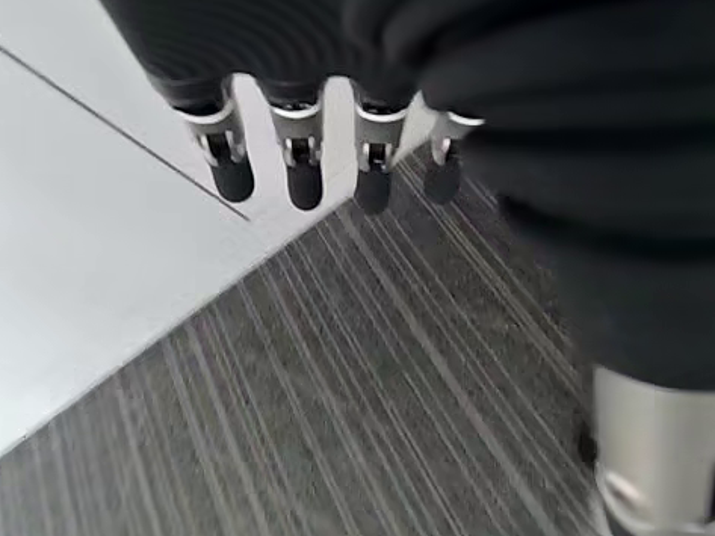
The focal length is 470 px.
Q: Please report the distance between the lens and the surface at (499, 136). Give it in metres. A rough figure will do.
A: 0.07 m
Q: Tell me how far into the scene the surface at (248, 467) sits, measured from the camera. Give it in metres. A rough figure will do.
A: 0.67 m
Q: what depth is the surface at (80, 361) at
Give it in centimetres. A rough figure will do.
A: 79 cm
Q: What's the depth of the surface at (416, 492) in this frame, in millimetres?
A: 558 mm
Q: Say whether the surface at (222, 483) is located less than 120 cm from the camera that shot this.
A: yep
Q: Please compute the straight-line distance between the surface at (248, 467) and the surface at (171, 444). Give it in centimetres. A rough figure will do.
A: 15 cm
